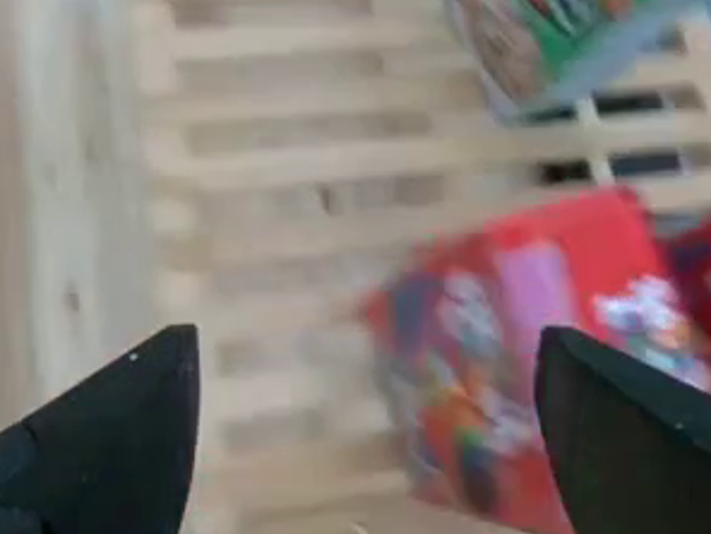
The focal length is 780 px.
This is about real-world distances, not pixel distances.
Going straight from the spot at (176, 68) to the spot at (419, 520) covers 19 centimetres.
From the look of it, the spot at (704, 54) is 34 centimetres from the camera.
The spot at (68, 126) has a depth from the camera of 46 centimetres.
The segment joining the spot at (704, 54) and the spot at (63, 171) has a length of 35 centimetres.
